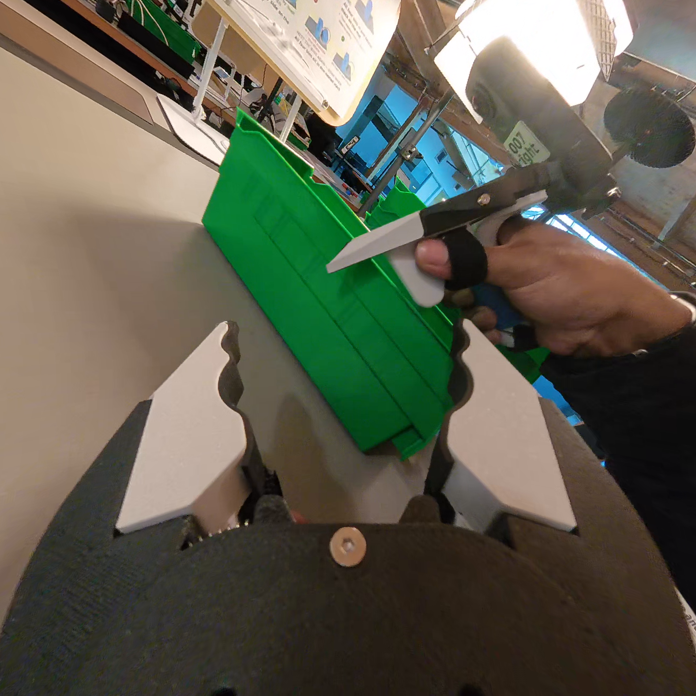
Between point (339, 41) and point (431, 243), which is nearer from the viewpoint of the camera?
point (431, 243)

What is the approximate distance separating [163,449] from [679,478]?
0.297 m

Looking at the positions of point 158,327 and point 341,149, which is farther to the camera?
point 341,149

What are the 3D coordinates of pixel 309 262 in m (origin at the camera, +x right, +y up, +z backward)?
(-0.028, 0.063, -0.219)

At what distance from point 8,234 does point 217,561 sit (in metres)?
0.207

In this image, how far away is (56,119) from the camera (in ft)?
0.792

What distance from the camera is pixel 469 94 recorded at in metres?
0.211

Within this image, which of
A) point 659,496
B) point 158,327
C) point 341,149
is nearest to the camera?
point 158,327

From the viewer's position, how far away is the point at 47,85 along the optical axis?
0.866 feet

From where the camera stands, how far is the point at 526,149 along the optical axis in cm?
20.4

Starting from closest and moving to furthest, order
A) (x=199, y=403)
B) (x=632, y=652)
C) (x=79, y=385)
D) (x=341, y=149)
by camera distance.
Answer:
(x=632, y=652)
(x=199, y=403)
(x=79, y=385)
(x=341, y=149)

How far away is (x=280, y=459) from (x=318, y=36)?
0.636 meters

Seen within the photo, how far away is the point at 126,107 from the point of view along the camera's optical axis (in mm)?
344

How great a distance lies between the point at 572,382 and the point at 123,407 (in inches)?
10.99

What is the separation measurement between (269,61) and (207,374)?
0.585 m

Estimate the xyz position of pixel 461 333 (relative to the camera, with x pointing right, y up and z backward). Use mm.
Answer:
(45, 6, -117)

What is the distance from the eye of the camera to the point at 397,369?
193mm

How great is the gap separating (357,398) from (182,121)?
503mm

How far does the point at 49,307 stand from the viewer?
0.142m

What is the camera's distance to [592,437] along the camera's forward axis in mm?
1004

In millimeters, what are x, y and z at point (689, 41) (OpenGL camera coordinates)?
(1813, 1625, -1570)

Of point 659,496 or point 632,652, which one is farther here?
point 659,496

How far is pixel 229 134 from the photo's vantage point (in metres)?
1.649
